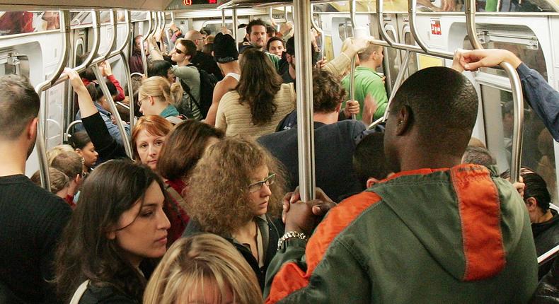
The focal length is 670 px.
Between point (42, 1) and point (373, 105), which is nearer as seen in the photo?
point (42, 1)

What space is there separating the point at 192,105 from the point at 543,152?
11.8ft

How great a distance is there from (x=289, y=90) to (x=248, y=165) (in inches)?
79.1

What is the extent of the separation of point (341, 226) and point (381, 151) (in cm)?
112

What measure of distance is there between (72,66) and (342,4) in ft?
17.8

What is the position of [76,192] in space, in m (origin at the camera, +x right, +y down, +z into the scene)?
(-1.21, 0.24, 3.99)

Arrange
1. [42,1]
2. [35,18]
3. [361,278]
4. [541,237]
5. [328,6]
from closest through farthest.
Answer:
[361,278], [42,1], [541,237], [35,18], [328,6]

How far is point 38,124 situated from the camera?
104 inches

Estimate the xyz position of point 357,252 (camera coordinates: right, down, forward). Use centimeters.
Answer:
(17, 22, 145)

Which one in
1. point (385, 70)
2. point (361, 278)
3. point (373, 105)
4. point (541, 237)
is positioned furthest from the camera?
point (385, 70)

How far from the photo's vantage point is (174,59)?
7914mm

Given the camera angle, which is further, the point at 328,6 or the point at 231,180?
the point at 328,6

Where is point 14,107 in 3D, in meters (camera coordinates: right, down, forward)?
(-0.96, -0.16, 2.44)

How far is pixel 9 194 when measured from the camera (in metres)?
2.29

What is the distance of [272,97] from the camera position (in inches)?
171

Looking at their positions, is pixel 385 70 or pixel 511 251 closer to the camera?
pixel 511 251

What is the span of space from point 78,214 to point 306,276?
36.4 inches

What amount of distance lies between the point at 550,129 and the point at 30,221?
1.94 meters

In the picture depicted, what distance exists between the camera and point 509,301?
5.26ft

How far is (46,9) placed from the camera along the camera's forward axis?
255 centimetres

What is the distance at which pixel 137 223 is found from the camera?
83.7 inches

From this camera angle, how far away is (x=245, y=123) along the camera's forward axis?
172 inches

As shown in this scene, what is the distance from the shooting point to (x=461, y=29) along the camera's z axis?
530cm
